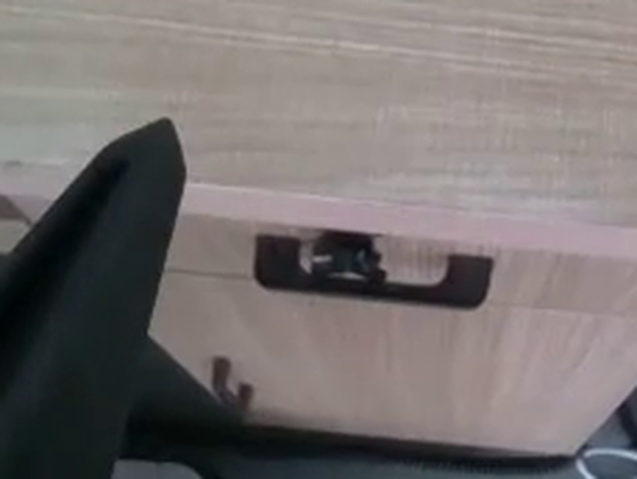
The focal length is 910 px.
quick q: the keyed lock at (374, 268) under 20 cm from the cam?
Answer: nope
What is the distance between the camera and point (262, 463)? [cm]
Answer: about 103.4 cm
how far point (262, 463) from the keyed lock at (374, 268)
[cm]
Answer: about 69.9 cm
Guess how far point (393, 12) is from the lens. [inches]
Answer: about 14.3 in
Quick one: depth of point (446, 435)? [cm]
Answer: about 86.0 cm
